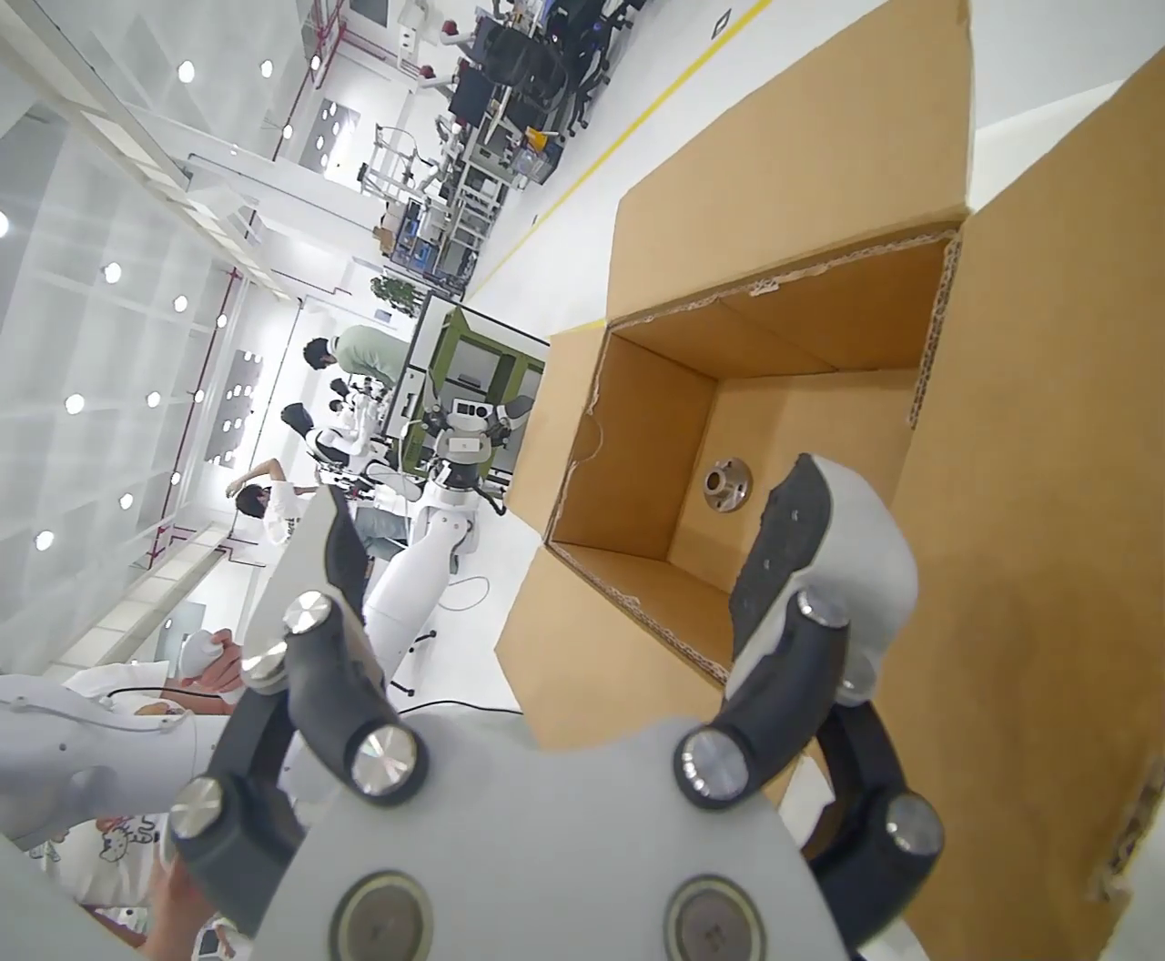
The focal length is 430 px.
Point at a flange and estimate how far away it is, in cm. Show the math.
Position in the image: (724, 482)
Edge pixels: (728, 459), (728, 512)
Span in pixels = 512 − 459 = 53 px
Physical span ≈ 5.5 cm
Depth = focal length × physical span / span in pixels = 430 × 5.5 / 53 = 44.6 cm
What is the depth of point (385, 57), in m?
5.287
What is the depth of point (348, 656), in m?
0.074
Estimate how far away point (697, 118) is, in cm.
198.1
